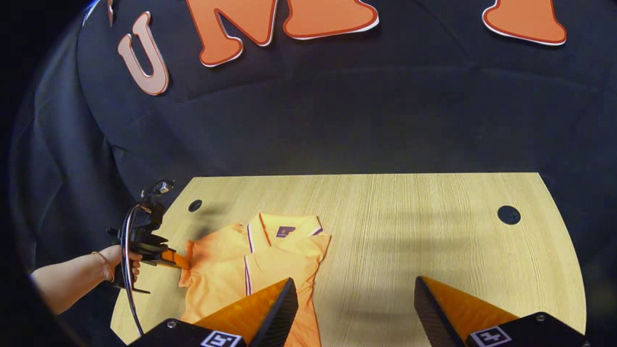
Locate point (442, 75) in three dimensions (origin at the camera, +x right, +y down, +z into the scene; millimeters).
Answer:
(212, -190, 308)

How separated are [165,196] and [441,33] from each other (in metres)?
1.087

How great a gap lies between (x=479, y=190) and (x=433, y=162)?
0.137m

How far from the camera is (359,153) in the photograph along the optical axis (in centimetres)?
53.9

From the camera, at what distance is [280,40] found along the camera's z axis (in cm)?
34.6

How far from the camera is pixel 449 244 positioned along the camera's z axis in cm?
36.2

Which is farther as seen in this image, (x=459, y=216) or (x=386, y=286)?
(x=459, y=216)

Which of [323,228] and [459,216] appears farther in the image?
[323,228]

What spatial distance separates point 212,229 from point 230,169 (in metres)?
0.241

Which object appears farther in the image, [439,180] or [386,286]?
[439,180]

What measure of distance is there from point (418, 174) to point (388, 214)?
160 mm

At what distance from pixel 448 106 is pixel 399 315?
0.424 metres

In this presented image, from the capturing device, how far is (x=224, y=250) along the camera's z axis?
1.666ft

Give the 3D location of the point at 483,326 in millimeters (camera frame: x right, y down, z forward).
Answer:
(73, 77, 59)

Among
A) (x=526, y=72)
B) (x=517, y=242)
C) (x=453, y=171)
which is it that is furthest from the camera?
(x=453, y=171)

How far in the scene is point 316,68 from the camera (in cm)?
37.9

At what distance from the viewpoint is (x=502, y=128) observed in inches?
13.32

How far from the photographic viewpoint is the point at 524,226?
31.1cm

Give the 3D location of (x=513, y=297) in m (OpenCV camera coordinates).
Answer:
(0.327, 0.233, 0.218)

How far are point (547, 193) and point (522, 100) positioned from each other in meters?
0.286

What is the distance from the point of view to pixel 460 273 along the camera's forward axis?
0.305m

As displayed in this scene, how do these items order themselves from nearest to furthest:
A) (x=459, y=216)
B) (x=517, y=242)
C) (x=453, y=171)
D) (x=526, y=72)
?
(x=526, y=72), (x=517, y=242), (x=459, y=216), (x=453, y=171)

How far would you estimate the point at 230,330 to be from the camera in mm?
82
